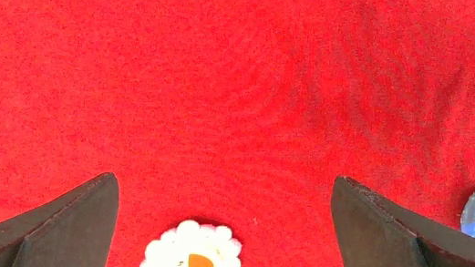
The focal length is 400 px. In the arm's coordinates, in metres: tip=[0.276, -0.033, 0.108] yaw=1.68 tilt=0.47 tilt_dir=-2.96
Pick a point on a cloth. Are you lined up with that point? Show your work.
Cloth: pixel (232, 58)
Where the gripper would land: (232, 101)
Error right in the picture ≈ 0.001 m
Error up in the picture ≈ 0.027 m
Picture right, in the arm's axes = (cos(yaw), sin(yaw)) = (cos(1.68), sin(1.68)) = (-0.109, 0.994)
Picture up, in the arm's axes = (-sin(yaw), cos(yaw)) = (-0.994, -0.109)
Move = error right · picture right + error up · picture up = 0.001 · (-0.109, 0.994) + 0.027 · (-0.994, -0.109) = (-0.027, -0.002) m
New position = tip + move = (0.276, -0.033) + (-0.027, -0.002) = (0.249, -0.035) m
Distance to move = √((-0.027)² + (-0.002)²) = 0.027 m
Lined up (within 0.02 m)? 0.027 ≥ 0.02, so no
